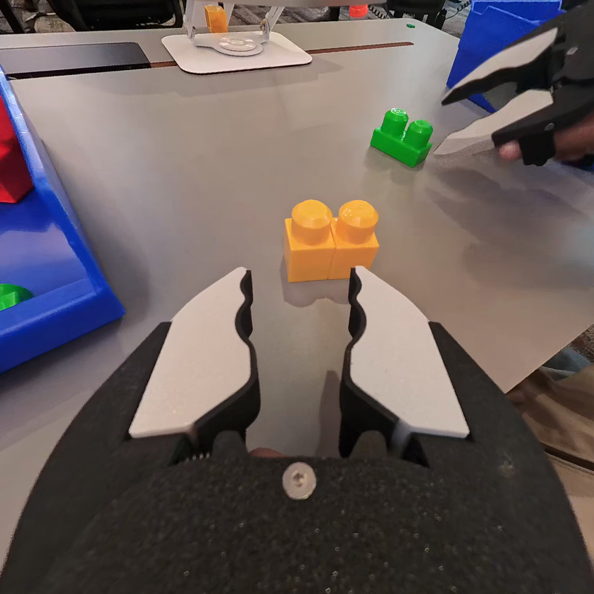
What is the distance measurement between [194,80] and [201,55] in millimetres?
86

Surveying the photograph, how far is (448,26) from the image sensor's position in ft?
10.910

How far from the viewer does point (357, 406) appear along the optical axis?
0.071 meters

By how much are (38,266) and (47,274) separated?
0.012 m

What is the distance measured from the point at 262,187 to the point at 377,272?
0.146 m

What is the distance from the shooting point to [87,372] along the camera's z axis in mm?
170

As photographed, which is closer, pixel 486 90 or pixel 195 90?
pixel 486 90

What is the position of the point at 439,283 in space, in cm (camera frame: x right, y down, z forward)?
(11.9, -1.1, 22.5)

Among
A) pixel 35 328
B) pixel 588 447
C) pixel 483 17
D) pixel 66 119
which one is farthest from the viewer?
pixel 483 17

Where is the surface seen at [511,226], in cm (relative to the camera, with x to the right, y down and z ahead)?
(21.8, -7.1, 26.9)

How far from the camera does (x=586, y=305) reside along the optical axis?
0.222 metres

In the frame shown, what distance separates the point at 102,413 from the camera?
6.6cm

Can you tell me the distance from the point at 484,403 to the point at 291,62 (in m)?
0.574

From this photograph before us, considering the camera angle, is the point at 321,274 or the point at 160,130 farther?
the point at 160,130

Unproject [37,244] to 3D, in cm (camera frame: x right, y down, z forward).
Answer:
(-19.9, -4.1, 21.7)

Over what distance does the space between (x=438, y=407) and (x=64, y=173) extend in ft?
1.169

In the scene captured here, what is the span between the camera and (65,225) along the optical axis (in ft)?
0.394

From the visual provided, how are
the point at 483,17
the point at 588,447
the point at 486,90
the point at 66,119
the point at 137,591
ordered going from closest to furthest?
the point at 137,591 → the point at 588,447 → the point at 486,90 → the point at 66,119 → the point at 483,17

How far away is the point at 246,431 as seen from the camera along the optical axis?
6.22 inches

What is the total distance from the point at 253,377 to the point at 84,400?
0.477ft

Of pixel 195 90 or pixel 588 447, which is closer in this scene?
pixel 588 447

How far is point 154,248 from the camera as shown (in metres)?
0.226

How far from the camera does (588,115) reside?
20.5 cm
